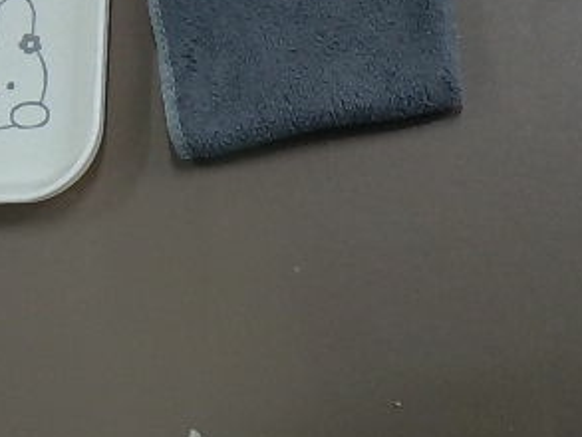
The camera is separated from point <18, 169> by 41.2 cm.
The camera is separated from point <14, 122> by 41.8 cm.
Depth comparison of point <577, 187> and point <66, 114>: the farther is point <66, 114>.
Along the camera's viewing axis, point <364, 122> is 37.5 cm out.
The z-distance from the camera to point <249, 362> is 37.2 cm.
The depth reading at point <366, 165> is 37.8 cm.
